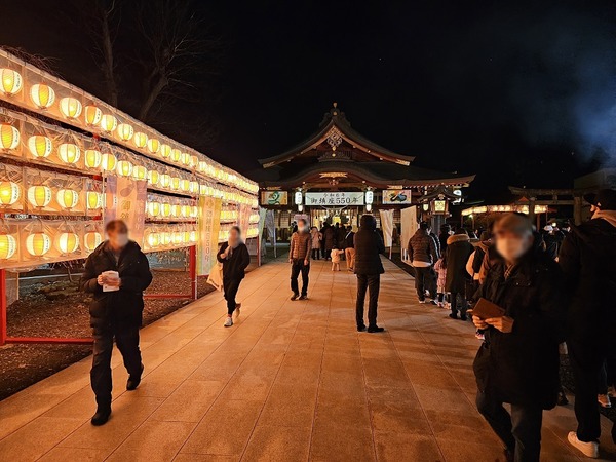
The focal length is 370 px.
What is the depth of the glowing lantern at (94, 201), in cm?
626.6
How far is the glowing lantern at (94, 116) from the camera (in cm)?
619.9
